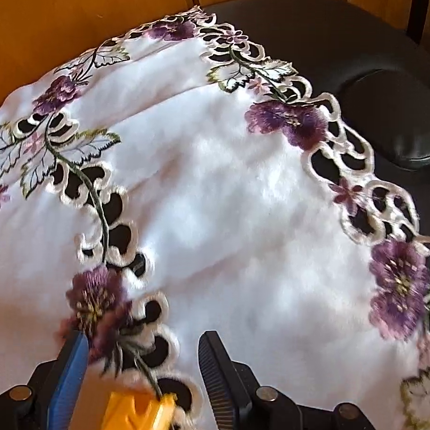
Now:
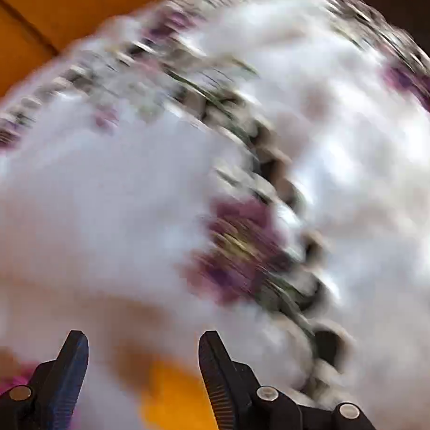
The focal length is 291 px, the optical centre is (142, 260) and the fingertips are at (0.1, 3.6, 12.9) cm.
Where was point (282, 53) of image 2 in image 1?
[149, 114]
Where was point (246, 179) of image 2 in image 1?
[99, 249]
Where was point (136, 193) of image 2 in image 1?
[17, 268]
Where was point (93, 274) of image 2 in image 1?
out of view
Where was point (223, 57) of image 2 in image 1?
[97, 128]
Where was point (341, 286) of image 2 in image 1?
[184, 340]
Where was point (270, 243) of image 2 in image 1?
[118, 307]
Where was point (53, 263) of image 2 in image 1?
out of view
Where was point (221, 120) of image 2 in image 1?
[84, 195]
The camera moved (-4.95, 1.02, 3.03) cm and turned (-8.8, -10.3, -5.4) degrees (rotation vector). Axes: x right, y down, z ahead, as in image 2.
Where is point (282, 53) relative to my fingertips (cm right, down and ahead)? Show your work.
In image 1: (149, 114)
Lens distortion: too large to triangulate
Depth ≈ 15.4 cm
Right of the camera ≈ 10.3 cm
Down from the camera ≈ -15.2 cm
From the fingertips = (right, down, depth) - fingertips = (10.3, -15.2, 15.4) - (0.1, 3.6, 12.9) = (10.2, -18.8, 2.5) cm
Between the fingers? no
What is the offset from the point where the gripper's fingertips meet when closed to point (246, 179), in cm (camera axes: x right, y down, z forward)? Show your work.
In image 1: (99, 249)
Lens distortion: too large to triangulate
Depth ≈ 15.0 cm
Right of the camera ≈ 5.8 cm
Down from the camera ≈ -4.5 cm
From the fingertips = (right, down, depth) - fingertips = (5.8, -4.5, 15.0) - (0.1, 3.6, 12.9) = (5.7, -8.1, 2.1) cm
Between the fingers? no
